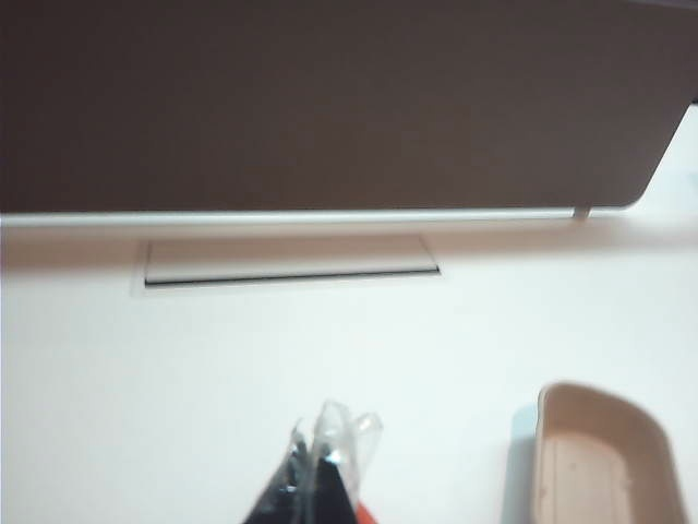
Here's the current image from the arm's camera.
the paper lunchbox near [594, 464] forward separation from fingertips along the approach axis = 24.1 centimetres
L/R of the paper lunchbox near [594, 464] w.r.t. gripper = Right
